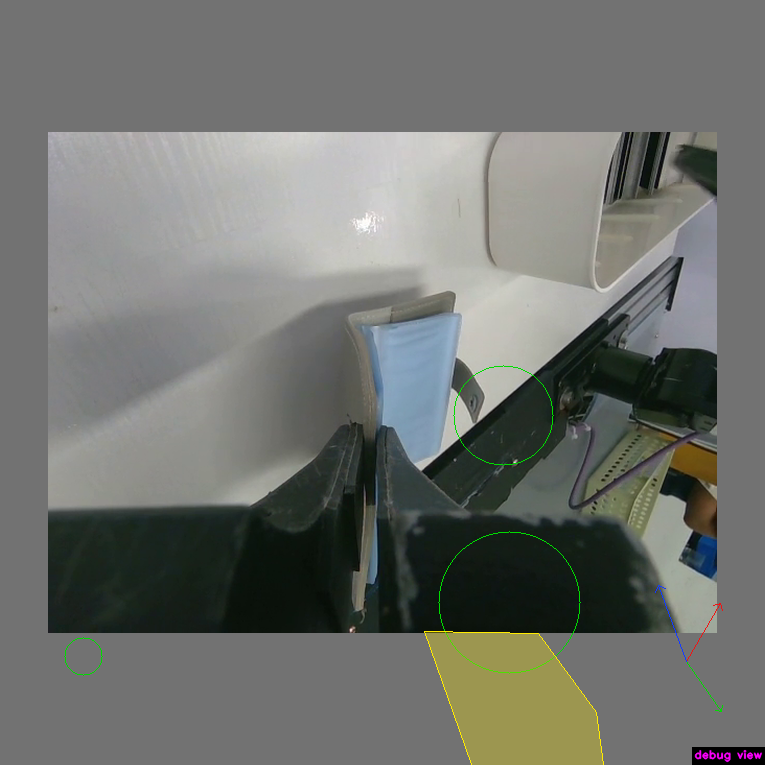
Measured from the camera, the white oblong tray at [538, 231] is 9.9 in away.
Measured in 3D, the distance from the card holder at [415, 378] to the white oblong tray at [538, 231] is 5.1 in.
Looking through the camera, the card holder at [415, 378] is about 8.3 in away.
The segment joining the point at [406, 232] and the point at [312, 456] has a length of 5.6 in.
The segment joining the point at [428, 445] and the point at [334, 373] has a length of 2.7 in.
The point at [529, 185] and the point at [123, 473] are 10.3 in apart.
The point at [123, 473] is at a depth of 6.8 in.
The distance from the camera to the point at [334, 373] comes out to 9.2 in.
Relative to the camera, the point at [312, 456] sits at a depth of 9.6 in.
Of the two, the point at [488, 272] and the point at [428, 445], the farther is the point at [488, 272].
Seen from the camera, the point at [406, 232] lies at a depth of 9.3 in.
